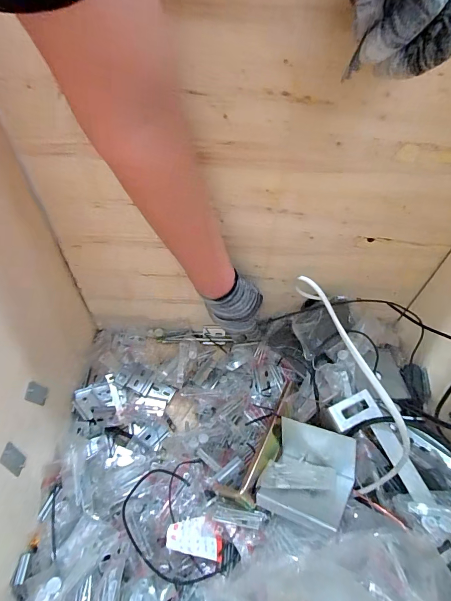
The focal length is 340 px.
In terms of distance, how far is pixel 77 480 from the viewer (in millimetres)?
427

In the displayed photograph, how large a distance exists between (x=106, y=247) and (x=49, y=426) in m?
0.248

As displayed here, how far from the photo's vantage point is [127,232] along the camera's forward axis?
43.6 centimetres

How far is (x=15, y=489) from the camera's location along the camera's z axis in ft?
1.219

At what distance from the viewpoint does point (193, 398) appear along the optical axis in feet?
1.753

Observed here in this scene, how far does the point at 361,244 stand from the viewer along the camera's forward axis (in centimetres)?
44.6

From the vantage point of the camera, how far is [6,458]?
1.161ft

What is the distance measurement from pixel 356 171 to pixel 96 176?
0.290 meters

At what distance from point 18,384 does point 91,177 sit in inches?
9.64

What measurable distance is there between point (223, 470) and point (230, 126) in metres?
0.404

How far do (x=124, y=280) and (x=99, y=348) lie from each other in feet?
0.489

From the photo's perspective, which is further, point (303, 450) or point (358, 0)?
point (303, 450)

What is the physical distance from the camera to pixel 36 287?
39.8 centimetres

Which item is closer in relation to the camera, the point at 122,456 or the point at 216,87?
the point at 216,87

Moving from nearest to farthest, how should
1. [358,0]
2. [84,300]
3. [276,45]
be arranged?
[358,0], [276,45], [84,300]

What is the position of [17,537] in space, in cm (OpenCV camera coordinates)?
(-23.2, 26.4, 37.6)

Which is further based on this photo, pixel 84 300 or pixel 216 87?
pixel 84 300

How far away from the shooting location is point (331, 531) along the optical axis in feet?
1.145

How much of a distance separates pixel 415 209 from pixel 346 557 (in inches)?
14.98

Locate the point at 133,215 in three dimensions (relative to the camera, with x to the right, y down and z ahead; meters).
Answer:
(-0.114, -0.106, 0.417)

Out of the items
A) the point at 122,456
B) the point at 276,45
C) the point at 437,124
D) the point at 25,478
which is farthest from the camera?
the point at 122,456

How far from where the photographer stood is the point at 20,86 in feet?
0.998

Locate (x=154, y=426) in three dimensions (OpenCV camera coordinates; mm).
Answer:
(-107, 190, 508)
